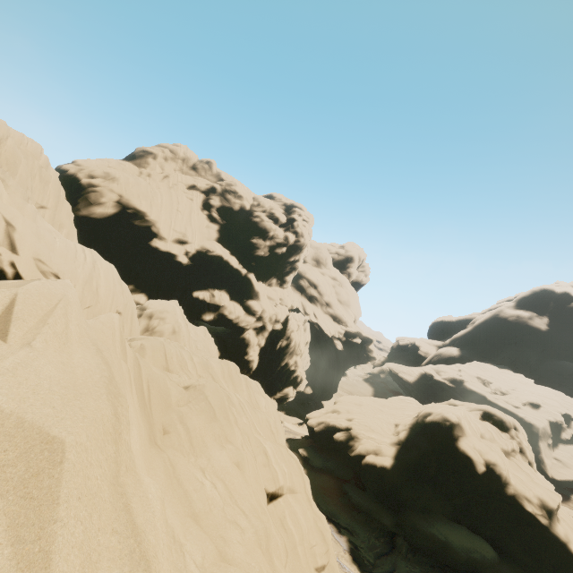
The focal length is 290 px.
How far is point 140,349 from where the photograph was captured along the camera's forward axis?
14.3 meters

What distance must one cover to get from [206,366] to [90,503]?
51.5 feet

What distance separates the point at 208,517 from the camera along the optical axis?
5562mm

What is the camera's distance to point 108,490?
1.73 m

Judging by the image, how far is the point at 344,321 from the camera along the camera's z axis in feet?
224

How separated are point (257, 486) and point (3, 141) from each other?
29150 millimetres

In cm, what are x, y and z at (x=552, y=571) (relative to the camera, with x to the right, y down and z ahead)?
(2128, 2278, 2289)

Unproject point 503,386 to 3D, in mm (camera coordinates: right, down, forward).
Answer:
(45658, 20993, 60250)

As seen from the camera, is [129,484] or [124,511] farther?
[129,484]

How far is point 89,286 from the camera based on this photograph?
16438 mm

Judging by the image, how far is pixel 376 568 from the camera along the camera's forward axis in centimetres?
2117

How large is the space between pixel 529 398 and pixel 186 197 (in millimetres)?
73748

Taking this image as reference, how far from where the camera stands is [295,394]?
48812 mm

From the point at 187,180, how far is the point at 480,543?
55549 millimetres

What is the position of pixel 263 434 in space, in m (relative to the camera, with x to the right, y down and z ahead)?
(-1.12, 7.27, 14.06)

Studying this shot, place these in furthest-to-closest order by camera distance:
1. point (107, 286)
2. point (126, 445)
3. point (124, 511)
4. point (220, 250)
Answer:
point (220, 250) → point (107, 286) → point (126, 445) → point (124, 511)

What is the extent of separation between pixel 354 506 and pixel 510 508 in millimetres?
13186

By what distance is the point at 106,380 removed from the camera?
7.77 ft

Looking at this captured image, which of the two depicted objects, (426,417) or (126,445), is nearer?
(126,445)

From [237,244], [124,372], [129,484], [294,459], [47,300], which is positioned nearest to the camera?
[129,484]

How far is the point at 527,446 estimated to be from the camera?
97.7ft

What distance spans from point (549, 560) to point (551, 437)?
37.1 meters

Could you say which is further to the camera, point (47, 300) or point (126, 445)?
point (47, 300)
